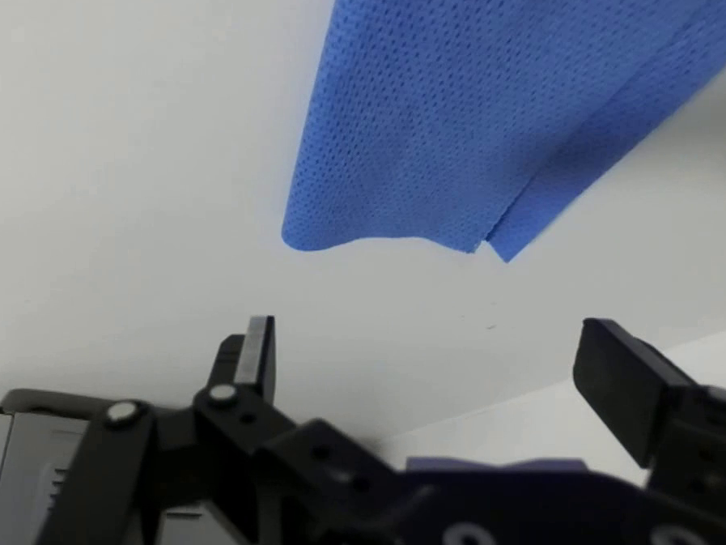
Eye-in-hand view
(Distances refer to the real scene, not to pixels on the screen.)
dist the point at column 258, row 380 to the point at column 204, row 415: 1.8 centimeters
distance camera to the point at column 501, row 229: 33.5 centimeters
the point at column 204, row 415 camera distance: 10.8 centimeters
